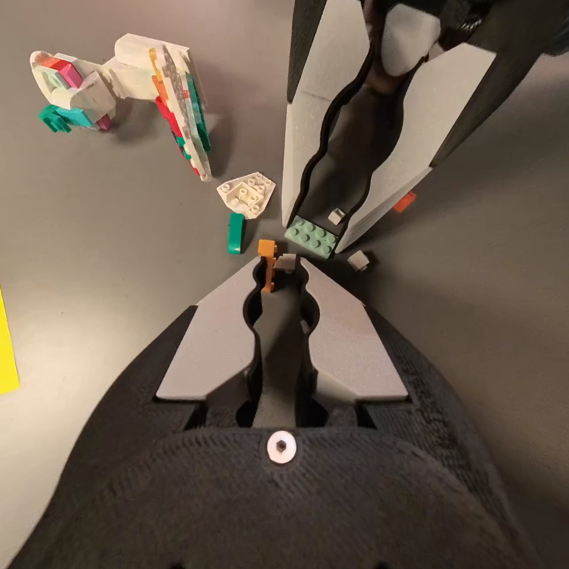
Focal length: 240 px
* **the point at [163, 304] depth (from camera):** 5.9 inches
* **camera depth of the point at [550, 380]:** 5.6 inches
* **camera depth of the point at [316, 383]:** 2.8 inches
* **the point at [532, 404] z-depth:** 5.5 inches
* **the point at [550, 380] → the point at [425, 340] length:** 3.0 inches
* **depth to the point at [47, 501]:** 5.0 inches
